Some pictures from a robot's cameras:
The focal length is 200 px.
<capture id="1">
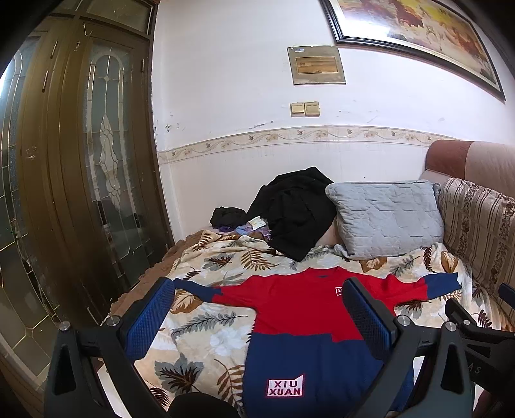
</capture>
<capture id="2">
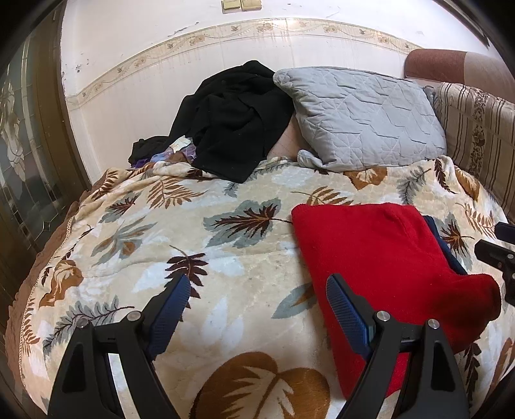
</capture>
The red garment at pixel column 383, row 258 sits 17.3 centimeters from the camera.
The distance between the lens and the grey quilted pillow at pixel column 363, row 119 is 41.2 centimeters.
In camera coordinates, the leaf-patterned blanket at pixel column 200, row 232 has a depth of 32.6 centimeters.
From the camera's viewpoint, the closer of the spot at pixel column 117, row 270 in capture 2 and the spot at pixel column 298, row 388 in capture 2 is the spot at pixel column 298, row 388 in capture 2.
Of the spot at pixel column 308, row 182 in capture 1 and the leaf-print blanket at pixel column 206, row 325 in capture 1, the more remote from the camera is the spot at pixel column 308, row 182 in capture 1.
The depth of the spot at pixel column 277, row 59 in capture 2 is 62.8 centimeters.
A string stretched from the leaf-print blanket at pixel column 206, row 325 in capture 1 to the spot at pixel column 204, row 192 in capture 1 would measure 100.5 centimeters.
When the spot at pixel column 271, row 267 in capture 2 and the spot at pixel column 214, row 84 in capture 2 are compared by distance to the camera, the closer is the spot at pixel column 271, row 267 in capture 2.
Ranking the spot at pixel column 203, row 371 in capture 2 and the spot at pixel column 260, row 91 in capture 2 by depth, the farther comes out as the spot at pixel column 260, row 91 in capture 2.
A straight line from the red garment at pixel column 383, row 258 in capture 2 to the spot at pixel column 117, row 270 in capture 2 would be 37.6 centimeters long.
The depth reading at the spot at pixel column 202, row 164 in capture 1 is 126.6 centimeters.
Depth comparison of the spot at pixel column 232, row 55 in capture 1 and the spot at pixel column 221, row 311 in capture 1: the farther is the spot at pixel column 232, row 55 in capture 1.
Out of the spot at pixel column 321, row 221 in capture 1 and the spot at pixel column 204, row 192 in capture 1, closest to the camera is the spot at pixel column 321, row 221 in capture 1.
